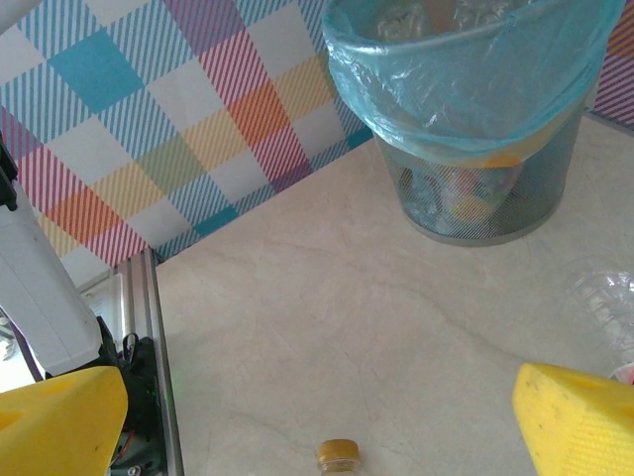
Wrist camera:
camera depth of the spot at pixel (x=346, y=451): 38.0 cm
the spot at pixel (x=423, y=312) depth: 46.1 cm
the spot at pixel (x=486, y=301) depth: 44.1 cm
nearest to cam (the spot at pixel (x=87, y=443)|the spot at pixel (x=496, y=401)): the spot at pixel (x=87, y=443)
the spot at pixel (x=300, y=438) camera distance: 41.9 cm
